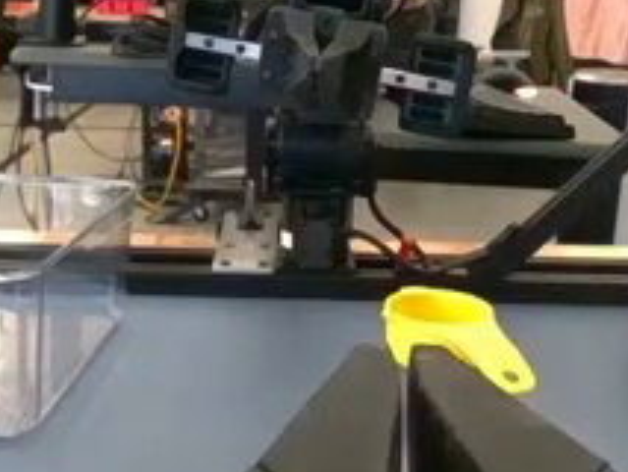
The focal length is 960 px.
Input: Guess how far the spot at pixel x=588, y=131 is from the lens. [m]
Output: 1.208m
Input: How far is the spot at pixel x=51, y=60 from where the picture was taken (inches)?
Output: 46.0in
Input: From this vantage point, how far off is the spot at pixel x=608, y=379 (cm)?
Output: 63.1cm
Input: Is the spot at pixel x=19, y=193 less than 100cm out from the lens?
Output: yes
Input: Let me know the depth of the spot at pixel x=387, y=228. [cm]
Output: 82.3cm
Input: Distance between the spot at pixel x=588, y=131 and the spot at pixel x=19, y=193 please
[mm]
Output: 744mm
